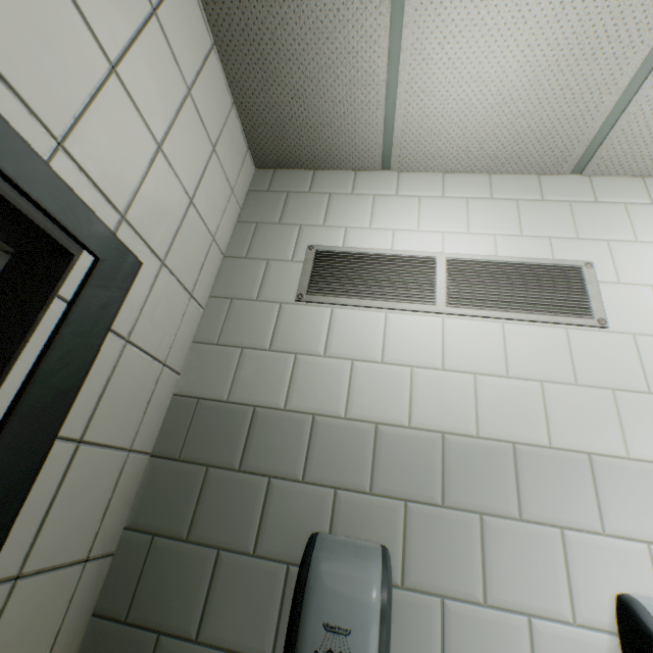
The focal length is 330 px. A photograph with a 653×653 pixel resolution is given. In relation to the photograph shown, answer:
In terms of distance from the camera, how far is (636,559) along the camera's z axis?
1.02 metres

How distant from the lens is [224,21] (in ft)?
4.57

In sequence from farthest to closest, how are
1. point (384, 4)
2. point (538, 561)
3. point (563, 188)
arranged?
point (563, 188)
point (384, 4)
point (538, 561)

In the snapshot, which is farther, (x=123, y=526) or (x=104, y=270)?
(x=123, y=526)

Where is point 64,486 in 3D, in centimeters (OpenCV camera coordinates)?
(-76, 46, 94)

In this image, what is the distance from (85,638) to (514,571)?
1402mm

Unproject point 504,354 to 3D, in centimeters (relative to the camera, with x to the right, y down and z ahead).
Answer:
(74, 12, 135)

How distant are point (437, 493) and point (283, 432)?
605 millimetres

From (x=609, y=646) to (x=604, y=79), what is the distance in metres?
2.03

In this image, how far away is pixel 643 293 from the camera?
1.41m

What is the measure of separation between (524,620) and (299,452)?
0.85m

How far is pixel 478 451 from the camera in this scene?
1198 millimetres

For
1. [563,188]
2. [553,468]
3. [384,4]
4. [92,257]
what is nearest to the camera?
[92,257]

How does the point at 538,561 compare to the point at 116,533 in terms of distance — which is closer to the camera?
the point at 538,561

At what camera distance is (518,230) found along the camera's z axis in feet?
5.35

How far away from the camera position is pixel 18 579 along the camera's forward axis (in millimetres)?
840

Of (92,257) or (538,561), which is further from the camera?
(538,561)

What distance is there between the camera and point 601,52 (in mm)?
1289

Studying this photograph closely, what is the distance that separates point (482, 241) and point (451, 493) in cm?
116

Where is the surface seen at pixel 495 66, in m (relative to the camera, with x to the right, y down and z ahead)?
(0.72, -1.10, 1.38)

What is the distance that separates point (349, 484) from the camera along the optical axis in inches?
46.9

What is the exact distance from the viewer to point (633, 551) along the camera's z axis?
1027mm

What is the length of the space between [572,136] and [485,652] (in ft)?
6.91
